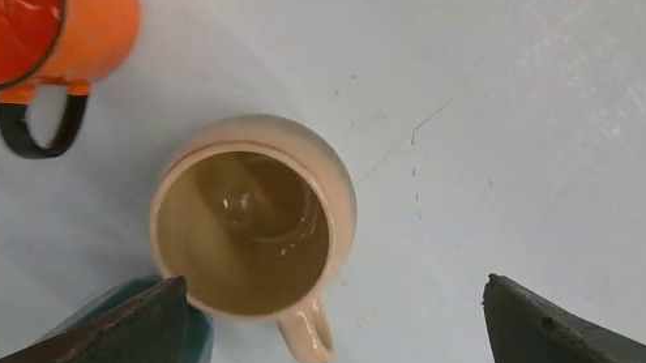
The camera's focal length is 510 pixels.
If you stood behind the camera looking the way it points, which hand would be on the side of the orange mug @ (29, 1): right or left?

left

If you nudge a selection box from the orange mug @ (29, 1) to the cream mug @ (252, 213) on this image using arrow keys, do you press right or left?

right

